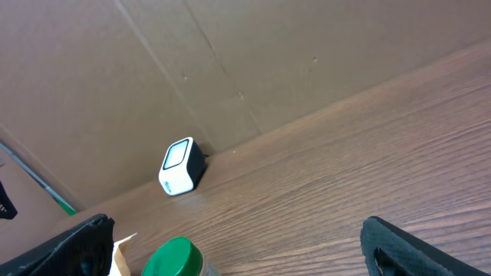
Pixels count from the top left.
move to the round green lid located at <176, 260> in tool frame	7.3 cm to the left; 16.3 cm down; 11.7 cm forward.
